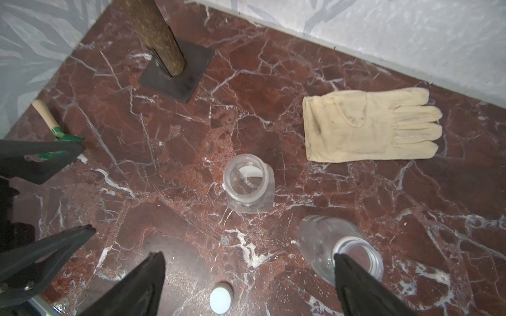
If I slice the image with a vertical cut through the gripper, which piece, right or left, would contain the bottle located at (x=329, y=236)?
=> right
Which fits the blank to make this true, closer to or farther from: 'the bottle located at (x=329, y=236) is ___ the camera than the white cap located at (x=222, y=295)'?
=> closer to
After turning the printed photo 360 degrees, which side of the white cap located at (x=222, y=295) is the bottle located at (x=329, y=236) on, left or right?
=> right
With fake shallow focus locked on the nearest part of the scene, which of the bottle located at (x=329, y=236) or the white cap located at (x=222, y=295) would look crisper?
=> the bottle
